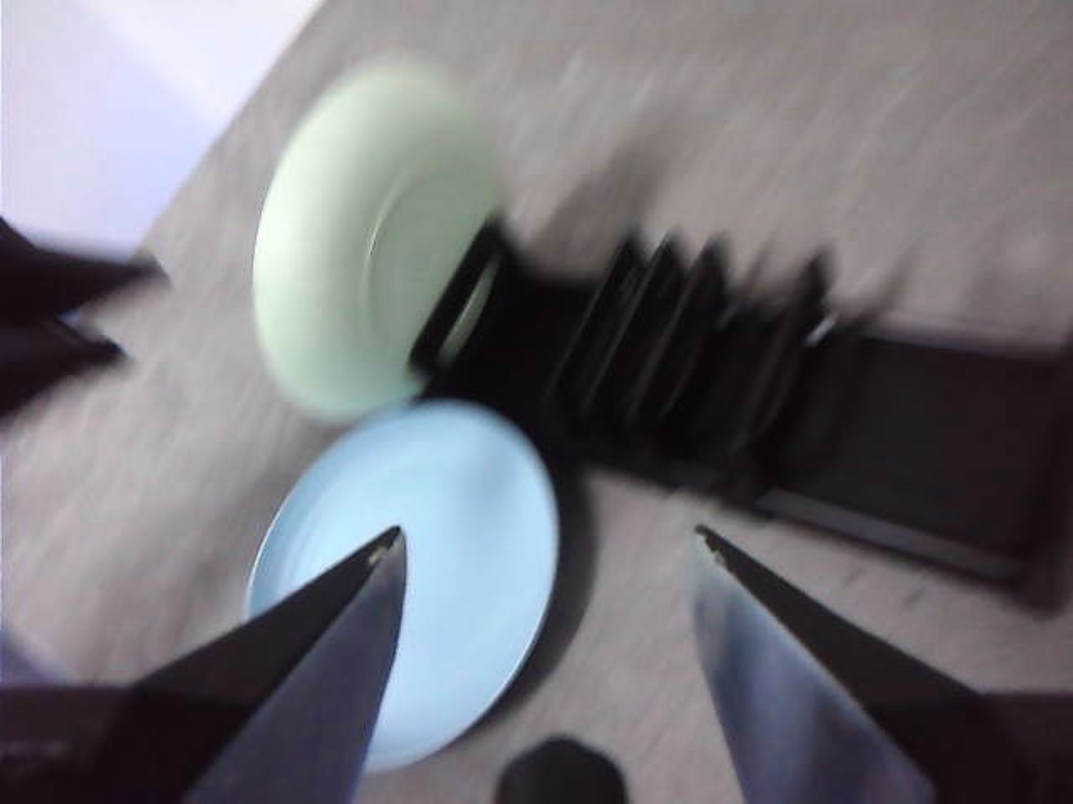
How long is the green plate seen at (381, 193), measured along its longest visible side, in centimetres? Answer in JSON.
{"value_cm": 17.8}
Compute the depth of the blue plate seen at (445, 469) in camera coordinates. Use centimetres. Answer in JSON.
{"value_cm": 45.5}
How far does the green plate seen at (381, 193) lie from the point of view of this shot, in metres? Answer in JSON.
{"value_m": 0.346}
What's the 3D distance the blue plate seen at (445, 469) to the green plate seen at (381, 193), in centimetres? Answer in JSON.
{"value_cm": 17.5}
